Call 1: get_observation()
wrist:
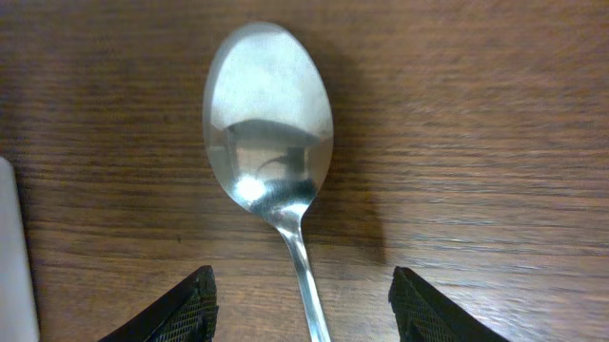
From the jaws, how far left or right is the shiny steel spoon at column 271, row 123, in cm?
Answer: Roughly 0.9 cm left for the shiny steel spoon at column 271, row 123.
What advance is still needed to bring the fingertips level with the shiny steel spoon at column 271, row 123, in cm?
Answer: Looks like 1.9 cm.
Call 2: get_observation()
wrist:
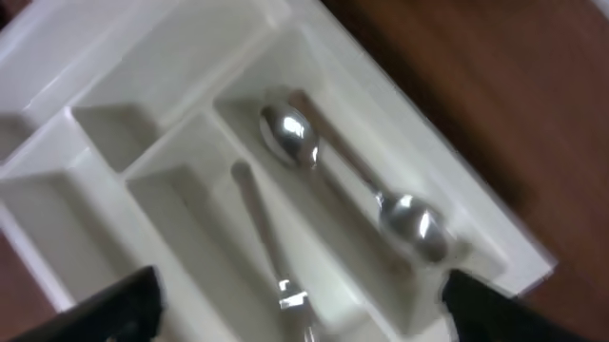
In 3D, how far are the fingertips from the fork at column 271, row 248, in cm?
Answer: Estimated at 20.1 cm.
